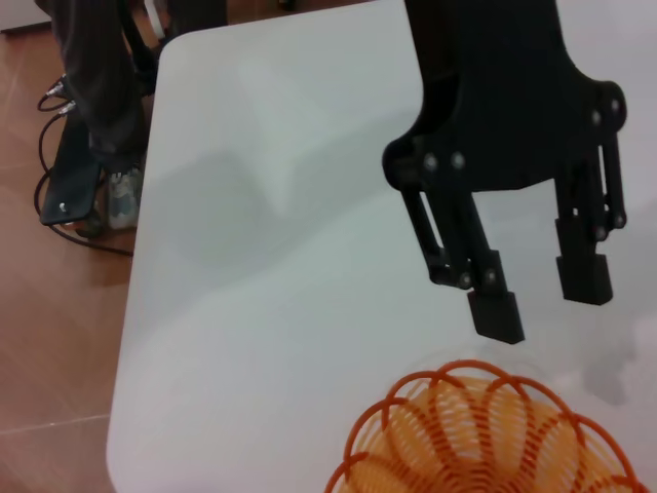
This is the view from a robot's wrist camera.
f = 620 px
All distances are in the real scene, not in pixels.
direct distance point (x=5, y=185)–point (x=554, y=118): 173.2 centimetres.
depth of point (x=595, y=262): 24.0 centimetres.
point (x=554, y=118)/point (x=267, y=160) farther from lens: Point (x=267, y=160).
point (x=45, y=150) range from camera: 169.3 centimetres.
